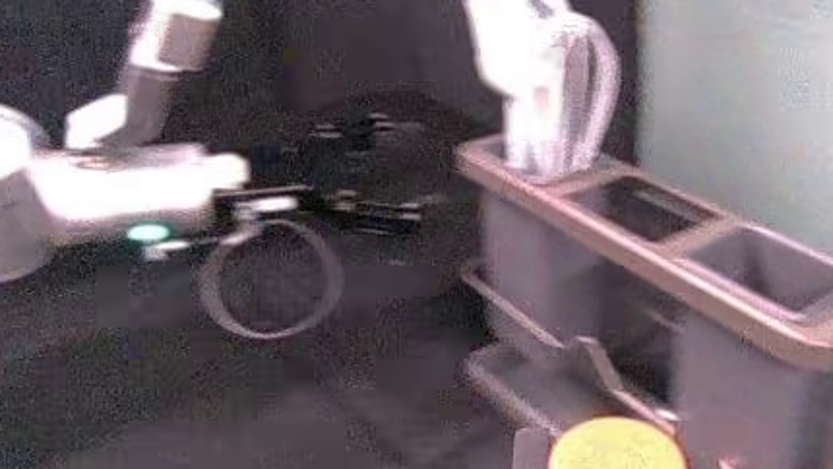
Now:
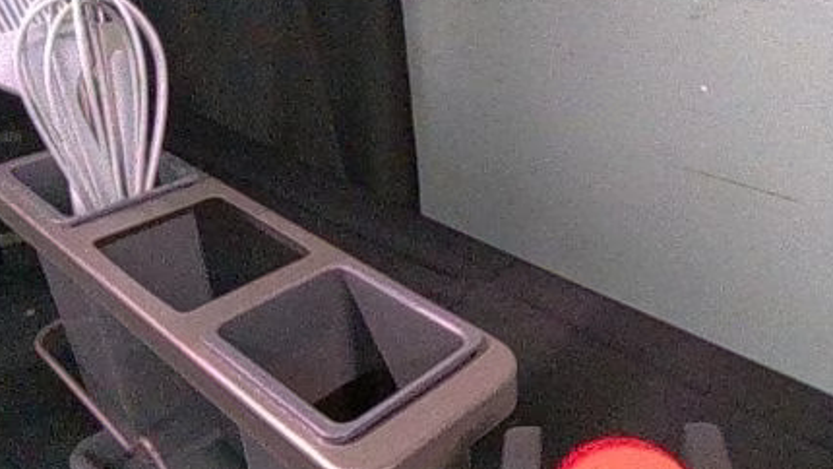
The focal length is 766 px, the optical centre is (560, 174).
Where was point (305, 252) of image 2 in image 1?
[714, 215]
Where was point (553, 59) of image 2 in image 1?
[783, 91]
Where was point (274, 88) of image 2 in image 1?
hidden
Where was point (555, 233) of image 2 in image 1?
hidden
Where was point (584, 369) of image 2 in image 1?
out of view
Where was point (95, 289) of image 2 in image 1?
[578, 227]
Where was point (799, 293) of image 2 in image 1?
out of view
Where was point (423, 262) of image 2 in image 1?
hidden
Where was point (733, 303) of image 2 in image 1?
out of view
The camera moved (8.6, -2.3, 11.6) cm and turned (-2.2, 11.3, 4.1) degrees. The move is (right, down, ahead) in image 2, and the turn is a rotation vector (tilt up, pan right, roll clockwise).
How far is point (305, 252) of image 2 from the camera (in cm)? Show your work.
Match in image 1: (714, 215)
Lens distortion: small
With the camera's turn undone = (714, 215) rotated by (2.2, -11.3, -4.1) degrees = (562, 179)
Parallax in x = 562 - 305 = 257 px
Pixels from centre = 562 - 560 = 2 px
Depth = (focal length * move right - pixels from centre * move ahead) / parallax = (766 * 8.6 - 2 * 11.6) / 257 = (6587.6 - 23.2) / 257 = 6564.4 / 257 = 25.5 cm
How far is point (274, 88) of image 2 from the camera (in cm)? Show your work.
Match in image 1: hidden, so can't triangulate
Depth: about 94.8 cm
